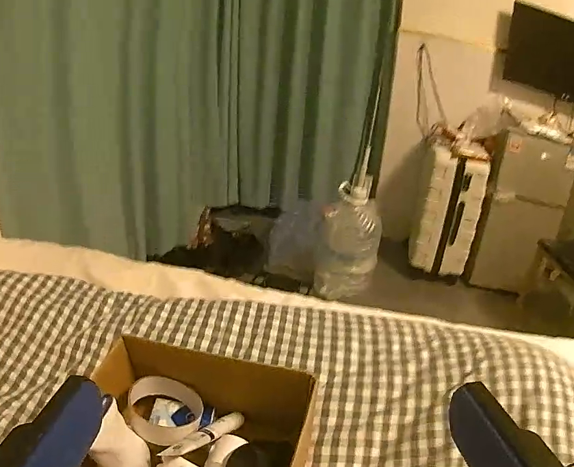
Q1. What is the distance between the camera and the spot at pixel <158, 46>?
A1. The depth is 1.51 metres.

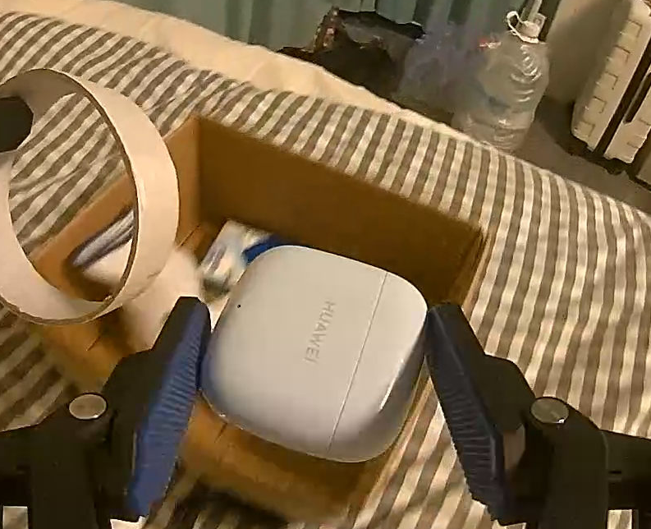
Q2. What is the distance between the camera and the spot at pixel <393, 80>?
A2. The depth is 1.82 metres.

